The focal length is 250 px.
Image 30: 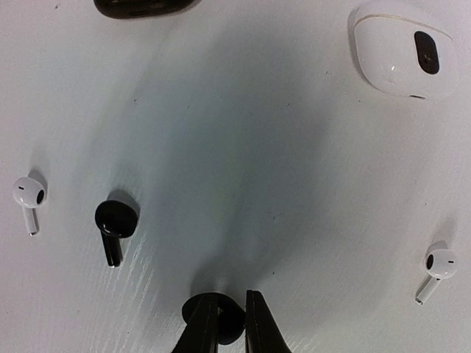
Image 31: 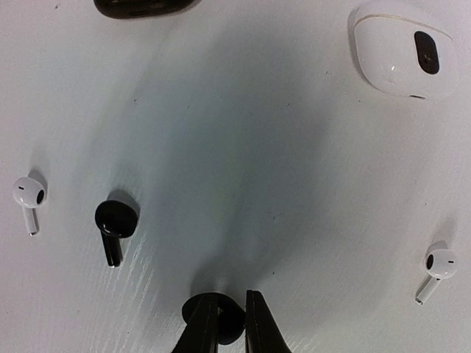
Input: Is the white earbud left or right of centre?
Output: left
